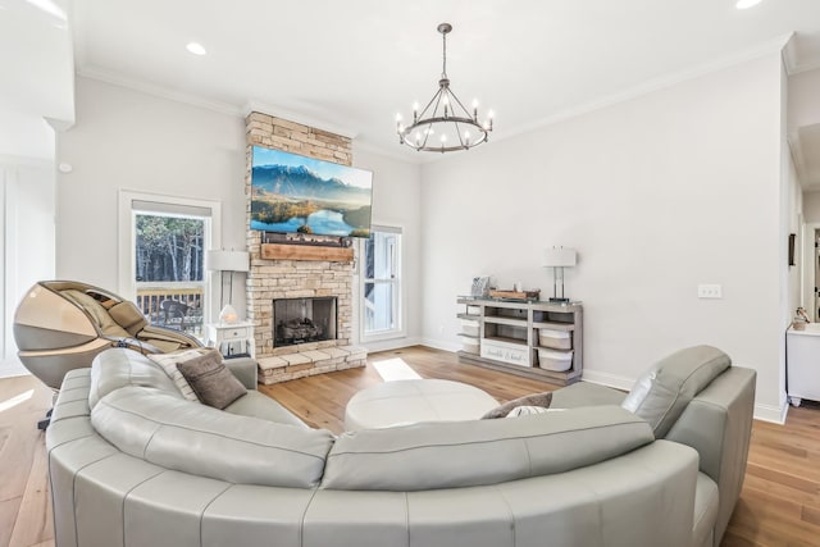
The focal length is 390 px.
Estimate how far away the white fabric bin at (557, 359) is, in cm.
417.2
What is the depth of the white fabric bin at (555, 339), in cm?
421.9
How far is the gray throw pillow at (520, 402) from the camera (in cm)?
171.1
